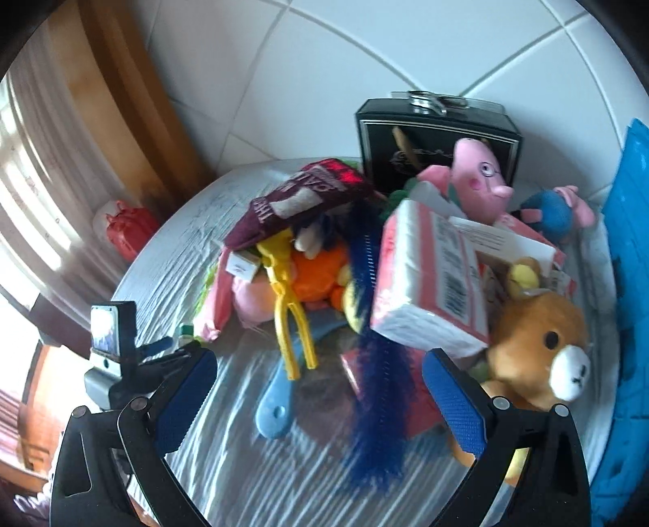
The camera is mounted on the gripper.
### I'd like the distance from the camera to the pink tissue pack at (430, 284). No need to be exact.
approximately 6 inches

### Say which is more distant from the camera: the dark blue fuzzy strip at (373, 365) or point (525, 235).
point (525, 235)

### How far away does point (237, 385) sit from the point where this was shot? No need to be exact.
approximately 12 inches

